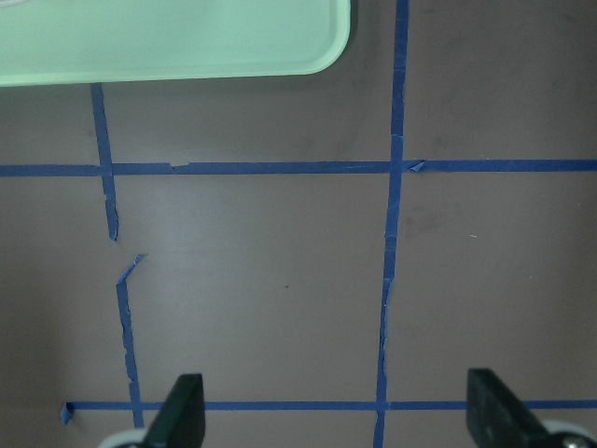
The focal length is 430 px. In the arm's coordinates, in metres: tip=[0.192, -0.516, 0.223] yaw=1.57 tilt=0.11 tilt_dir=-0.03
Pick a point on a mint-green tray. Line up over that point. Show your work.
Mint-green tray: at (54, 41)
Spot straight below the gripper: (316, 235)
Offset right in the picture ≈ -0.203 m
Offset up in the picture ≈ 0.164 m
Picture right, in the arm's axes = (cos(yaw), sin(yaw)) = (cos(1.57), sin(1.57)) = (0.001, 1.000)
Picture up, in the arm's axes = (-sin(yaw), cos(yaw)) = (-1.000, 0.001)
Move = offset right * picture right + offset up * picture up = -0.203 * (0.001, 1.000) + 0.164 * (-1.000, 0.001) = (-0.164, -0.203) m
New position = tip + move = (0.192, -0.516) + (-0.164, -0.203) = (0.028, -0.719) m
Length of the move = sqrt((-0.164)^2 + (-0.203)^2) = 0.261 m
Already lined up (within 0.02 m)? 0.261 >= 0.02, so no
